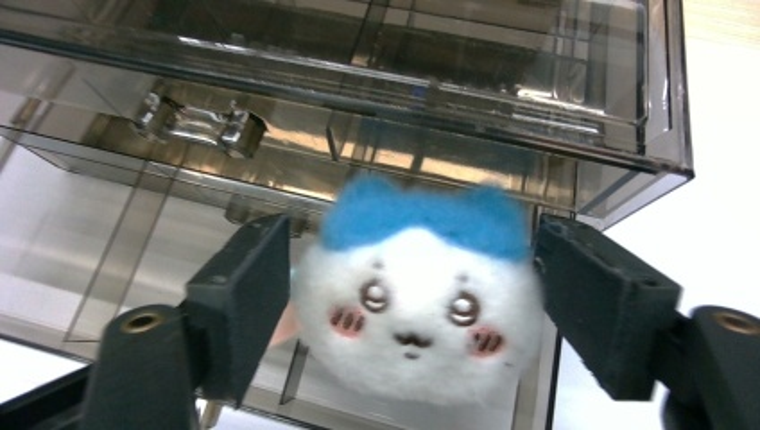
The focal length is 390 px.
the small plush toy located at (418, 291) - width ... 5.2 cm
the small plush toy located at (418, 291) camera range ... 7.6 cm
